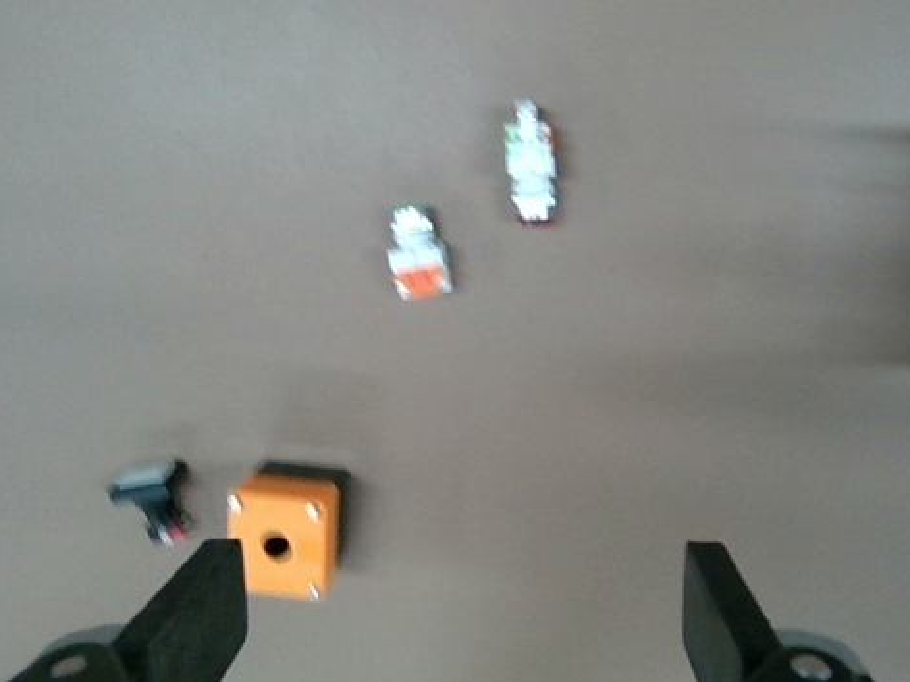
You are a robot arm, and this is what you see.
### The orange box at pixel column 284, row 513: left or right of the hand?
Left.

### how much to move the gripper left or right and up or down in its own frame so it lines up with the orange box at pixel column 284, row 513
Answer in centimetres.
Left by 15.4 centimetres / down by 12.4 centimetres.

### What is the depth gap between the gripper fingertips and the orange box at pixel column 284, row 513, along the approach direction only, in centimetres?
Approx. 36.4 centimetres.

